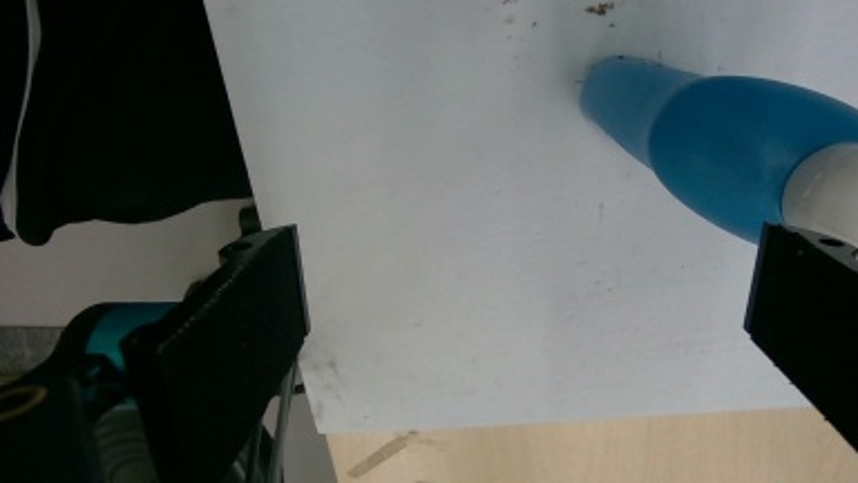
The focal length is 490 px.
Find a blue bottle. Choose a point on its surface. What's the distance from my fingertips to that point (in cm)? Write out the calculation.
Where the fingertips would meet: at (511, 242), depth: about 11.2 cm
Blue bottle: at (722, 130), depth: about 15.3 cm
Ahead = object depth - fingertip depth = 15.3 - 11.2 = 4.1 cm
Right of the fingertips: about 7.0 cm
Down from the fingertips: about -3.3 cm
Total distance = sqrt(ahead^2 + right^2 + down^2) = sqrt(4.1^2 + 7.0^2 + (-3.3)^2) = 8.8 cm
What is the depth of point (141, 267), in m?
1.136
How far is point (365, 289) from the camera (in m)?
0.359
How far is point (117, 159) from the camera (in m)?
0.408
